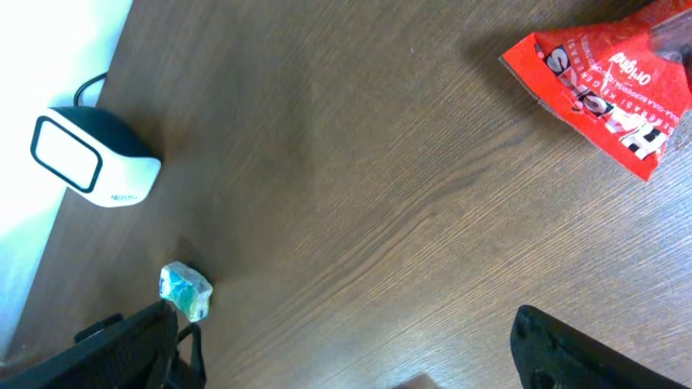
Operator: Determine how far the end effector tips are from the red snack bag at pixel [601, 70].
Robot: Distance is 221 mm.
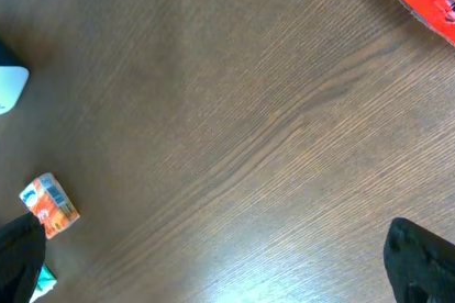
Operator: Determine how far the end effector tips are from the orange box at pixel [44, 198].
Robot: Distance is 433 mm.
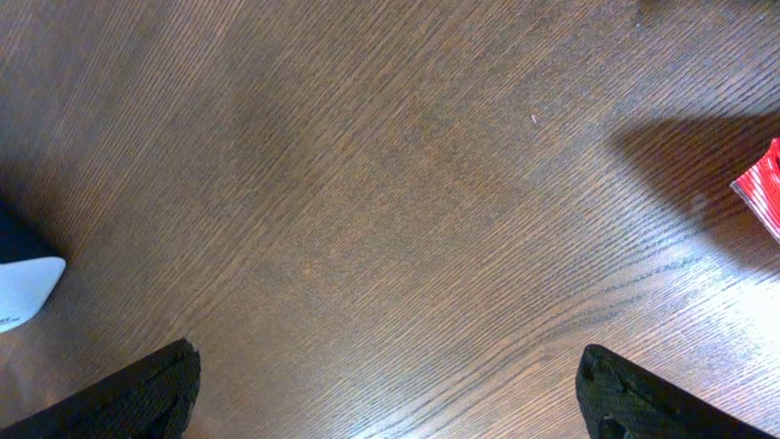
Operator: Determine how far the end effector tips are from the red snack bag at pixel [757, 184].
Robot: Distance is 164 mm.
